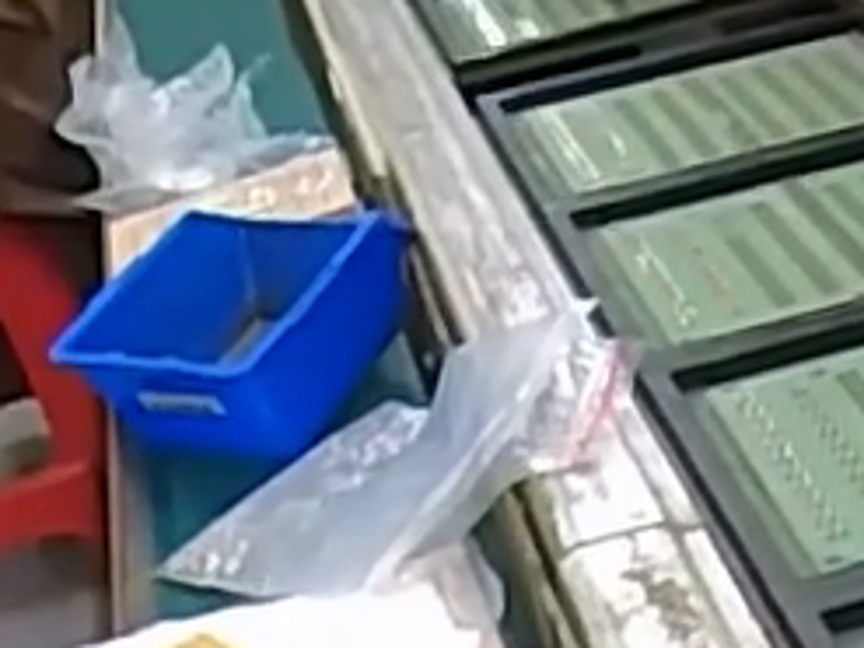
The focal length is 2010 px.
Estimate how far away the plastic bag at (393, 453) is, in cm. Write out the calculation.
Endpoints: (172, 584), (587, 309)
Real span ≈ 19.1 cm
Span in the image = √((587 − 172)² + (584 − 309)²) = 498 px
Depth = focal length × real span / span in the image = 2010 × 19.1 / 498 = 77.1 cm
